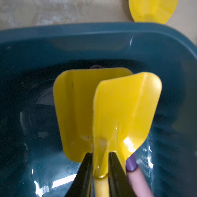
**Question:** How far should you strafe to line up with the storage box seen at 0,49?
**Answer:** Best guess: 0.049 metres left.

